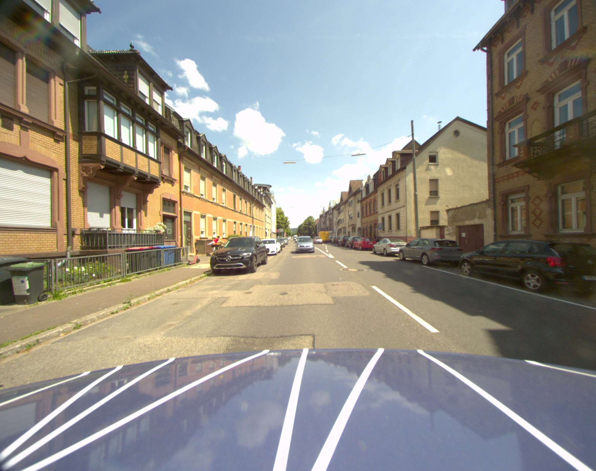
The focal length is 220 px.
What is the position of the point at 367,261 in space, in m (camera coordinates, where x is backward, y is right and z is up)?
(-13.87, 4.44, -1.66)

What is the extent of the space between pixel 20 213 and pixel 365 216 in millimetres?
36593

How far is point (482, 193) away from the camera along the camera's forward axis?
21.7 metres

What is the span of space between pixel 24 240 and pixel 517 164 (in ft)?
59.3

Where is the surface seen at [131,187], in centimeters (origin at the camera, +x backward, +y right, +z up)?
(-1156, -832, 241)

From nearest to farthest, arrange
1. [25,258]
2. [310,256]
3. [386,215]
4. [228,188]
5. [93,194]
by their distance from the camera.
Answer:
[25,258], [93,194], [310,256], [228,188], [386,215]

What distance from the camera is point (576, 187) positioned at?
27.7 feet

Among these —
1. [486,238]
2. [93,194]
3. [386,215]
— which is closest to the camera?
[93,194]

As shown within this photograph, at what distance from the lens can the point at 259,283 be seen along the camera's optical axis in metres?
8.19

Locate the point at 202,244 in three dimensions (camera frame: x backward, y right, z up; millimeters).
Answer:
(-17462, -7322, -727)

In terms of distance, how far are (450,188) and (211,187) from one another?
23.2 metres

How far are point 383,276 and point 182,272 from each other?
889 centimetres

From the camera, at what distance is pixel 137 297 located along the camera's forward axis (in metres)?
6.42

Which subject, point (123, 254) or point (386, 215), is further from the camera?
point (386, 215)

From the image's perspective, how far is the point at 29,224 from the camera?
759cm

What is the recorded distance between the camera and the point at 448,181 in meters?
21.7

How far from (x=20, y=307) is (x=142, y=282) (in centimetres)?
324

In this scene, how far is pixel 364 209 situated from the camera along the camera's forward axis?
37.8m

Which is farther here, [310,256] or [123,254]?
[310,256]

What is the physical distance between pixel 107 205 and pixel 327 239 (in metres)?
45.5

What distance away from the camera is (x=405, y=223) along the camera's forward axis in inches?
879

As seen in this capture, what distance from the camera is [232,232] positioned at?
84.7 ft

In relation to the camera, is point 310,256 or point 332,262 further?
point 310,256
